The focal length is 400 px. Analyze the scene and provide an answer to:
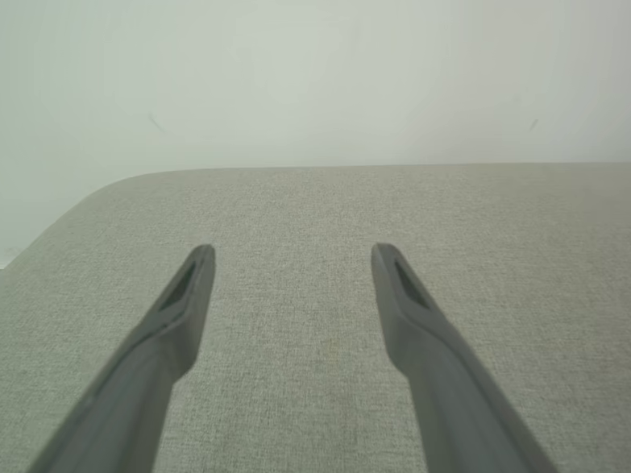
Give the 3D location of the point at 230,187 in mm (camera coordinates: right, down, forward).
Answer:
(-96, -56, 445)

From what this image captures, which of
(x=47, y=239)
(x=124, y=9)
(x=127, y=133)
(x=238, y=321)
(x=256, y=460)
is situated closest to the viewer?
(x=256, y=460)

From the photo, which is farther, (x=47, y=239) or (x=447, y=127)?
(x=447, y=127)

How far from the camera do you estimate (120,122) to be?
25.11 inches

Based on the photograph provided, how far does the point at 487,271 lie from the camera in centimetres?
28.9

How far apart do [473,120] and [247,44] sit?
35.5 cm

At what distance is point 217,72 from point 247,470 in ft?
1.825

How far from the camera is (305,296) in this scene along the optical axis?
0.910 feet

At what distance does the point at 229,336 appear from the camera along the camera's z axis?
25.2cm

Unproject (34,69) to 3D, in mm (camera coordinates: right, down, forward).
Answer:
(-451, -269, 601)

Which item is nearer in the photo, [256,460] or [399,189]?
[256,460]

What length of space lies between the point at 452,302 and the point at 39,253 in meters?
0.375

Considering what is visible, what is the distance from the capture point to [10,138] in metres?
0.660

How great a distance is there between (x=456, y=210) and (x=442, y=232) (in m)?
0.043

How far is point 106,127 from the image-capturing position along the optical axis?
64.3cm

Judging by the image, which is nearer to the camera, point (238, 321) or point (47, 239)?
point (238, 321)

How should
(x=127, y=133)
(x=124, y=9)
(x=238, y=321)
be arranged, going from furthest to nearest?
1. (x=127, y=133)
2. (x=124, y=9)
3. (x=238, y=321)

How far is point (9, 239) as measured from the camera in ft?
2.516

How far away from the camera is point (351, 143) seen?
639mm

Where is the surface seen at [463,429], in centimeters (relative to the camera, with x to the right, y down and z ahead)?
(2.4, 3.2, 6.5)

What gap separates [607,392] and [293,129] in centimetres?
52.5

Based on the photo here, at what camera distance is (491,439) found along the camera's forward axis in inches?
2.43

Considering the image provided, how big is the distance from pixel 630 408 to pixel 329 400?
15.5 centimetres
